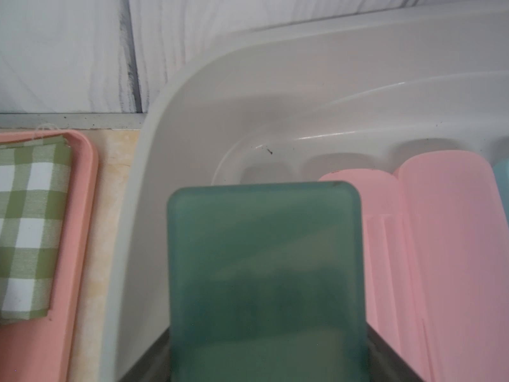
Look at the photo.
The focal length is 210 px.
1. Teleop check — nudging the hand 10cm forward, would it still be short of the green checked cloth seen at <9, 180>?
Yep.
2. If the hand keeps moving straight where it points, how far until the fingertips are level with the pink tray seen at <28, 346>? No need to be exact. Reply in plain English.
The along-axis distance from the fingertips to the pink tray seen at <28, 346> works out to 5cm.
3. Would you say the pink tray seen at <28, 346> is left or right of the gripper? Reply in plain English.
For alignment with the pink tray seen at <28, 346>, the direction of travel is left.
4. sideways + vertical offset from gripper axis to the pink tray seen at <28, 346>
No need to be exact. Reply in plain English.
The in-plane displacement from the gripper axis to the pink tray seen at <28, 346> amounts to 21cm left and 11cm down.
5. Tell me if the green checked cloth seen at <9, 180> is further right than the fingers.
Nope.
